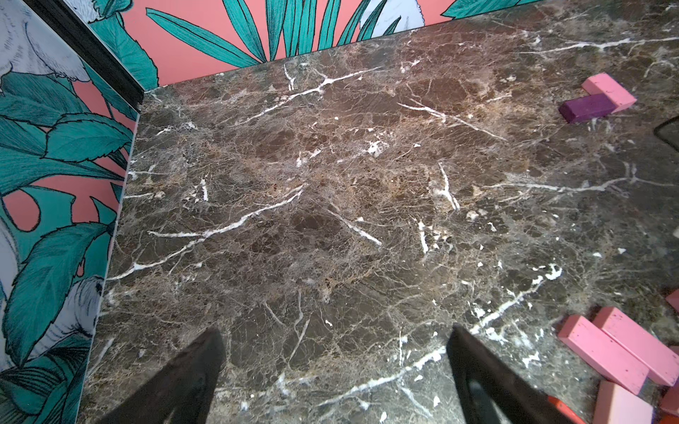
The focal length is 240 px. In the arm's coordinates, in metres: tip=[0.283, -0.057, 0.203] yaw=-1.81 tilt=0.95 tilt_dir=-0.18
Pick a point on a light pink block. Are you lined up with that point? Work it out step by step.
Light pink block: pixel (616, 324)
Going straight down, the gripper lands at: (347, 338)
Gap right in the picture ≈ 0.266 m
Gap up in the picture ≈ 0.010 m
Picture right, in the arm's axes = (cos(yaw), sin(yaw)) = (cos(-1.81), sin(-1.81)) = (-0.237, -0.972)
Picture up, in the arm's axes = (-sin(yaw), cos(yaw)) = (0.972, -0.237)
Move = gap right × picture right + gap up × picture up = 0.266 × (-0.237, -0.972) + 0.010 × (0.972, -0.237) = (-0.053, -0.261) m
Target = tip + move = (0.283, -0.057) + (-0.053, -0.261) = (0.230, -0.318) m
Length of the move = √((-0.053)² + (-0.261)²) = 0.266 m
Lined up (within 0.02 m)? 0.266 ≥ 0.02, so no
